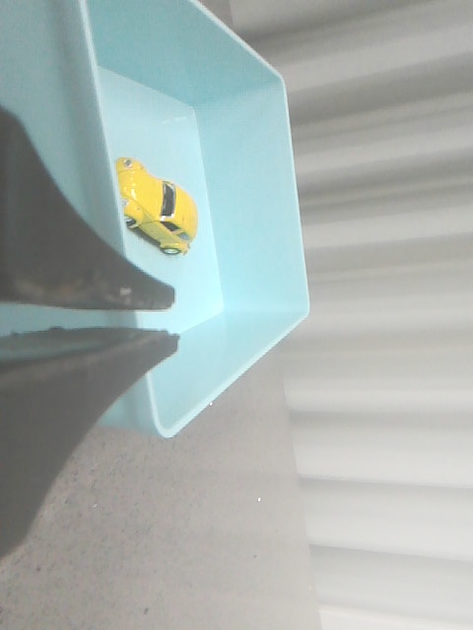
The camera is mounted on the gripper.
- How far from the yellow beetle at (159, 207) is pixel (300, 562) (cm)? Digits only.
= 65.8
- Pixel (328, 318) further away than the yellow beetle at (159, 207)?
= yes
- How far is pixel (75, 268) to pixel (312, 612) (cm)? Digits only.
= 95.7
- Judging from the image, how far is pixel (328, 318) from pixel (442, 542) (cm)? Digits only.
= 38.1
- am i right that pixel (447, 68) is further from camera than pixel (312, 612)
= no
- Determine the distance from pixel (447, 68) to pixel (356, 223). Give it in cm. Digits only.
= 20.6
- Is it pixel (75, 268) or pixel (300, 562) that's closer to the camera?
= pixel (75, 268)
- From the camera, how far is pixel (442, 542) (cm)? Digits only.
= 73.7
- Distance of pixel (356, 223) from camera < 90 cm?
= yes
